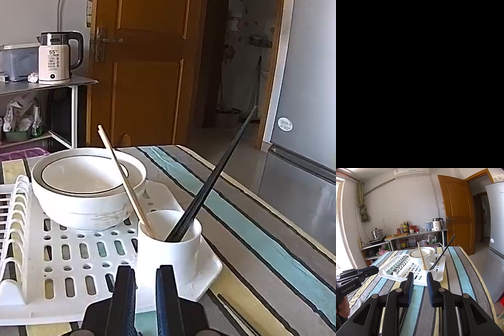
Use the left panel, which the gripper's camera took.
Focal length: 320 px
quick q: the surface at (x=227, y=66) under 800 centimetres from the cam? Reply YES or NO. YES
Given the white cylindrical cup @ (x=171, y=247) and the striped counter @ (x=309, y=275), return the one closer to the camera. the white cylindrical cup
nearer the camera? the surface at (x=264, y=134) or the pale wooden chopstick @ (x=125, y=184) the pale wooden chopstick @ (x=125, y=184)
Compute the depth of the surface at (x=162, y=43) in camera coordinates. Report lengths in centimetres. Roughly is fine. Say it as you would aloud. one hundred seventy-eight centimetres
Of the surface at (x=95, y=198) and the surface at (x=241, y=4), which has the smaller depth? the surface at (x=95, y=198)
